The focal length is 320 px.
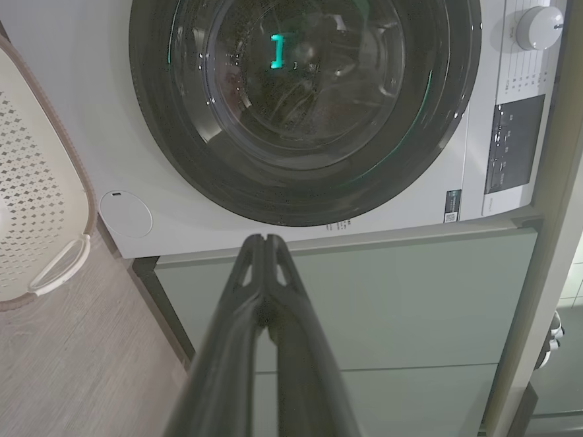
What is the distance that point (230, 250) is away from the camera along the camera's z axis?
696 millimetres

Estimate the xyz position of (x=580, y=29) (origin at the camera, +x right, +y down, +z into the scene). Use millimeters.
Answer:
(414, -270, 451)

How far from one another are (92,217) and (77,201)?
33mm

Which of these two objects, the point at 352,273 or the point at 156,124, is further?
the point at 352,273

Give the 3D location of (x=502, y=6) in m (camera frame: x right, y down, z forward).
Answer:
(0.275, -0.277, 0.411)

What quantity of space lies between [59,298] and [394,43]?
0.694 m

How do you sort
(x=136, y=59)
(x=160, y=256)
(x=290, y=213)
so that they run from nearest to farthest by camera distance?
(x=136, y=59) → (x=290, y=213) → (x=160, y=256)

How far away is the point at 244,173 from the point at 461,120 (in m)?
0.346

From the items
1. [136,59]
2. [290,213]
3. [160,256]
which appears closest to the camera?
[136,59]

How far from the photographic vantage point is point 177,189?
1.936ft

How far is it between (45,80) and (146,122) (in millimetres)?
199

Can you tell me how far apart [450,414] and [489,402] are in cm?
12.4

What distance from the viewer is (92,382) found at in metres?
0.609

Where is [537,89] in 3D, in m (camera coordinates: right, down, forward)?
(0.370, -0.194, 0.486)

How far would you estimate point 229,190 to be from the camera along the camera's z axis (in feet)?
1.780

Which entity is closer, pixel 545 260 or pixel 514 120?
pixel 514 120

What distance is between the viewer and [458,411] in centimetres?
95.0

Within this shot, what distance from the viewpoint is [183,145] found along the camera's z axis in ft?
1.658

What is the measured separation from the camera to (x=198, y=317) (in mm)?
791

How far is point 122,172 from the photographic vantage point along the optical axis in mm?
581

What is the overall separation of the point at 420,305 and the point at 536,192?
12.29 inches

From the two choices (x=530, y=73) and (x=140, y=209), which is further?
(x=140, y=209)

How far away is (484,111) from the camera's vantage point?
0.486m
